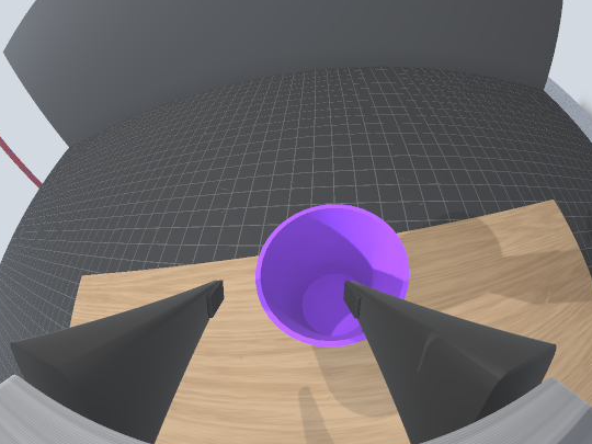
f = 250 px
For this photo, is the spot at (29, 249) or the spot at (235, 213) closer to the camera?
spot at (235, 213)
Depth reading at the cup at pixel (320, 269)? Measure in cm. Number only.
19.8
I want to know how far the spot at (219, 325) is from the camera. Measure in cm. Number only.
19.8
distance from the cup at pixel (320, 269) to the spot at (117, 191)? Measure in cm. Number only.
38.9
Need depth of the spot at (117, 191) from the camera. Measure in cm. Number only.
35.9
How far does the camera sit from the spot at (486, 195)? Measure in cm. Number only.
22.6
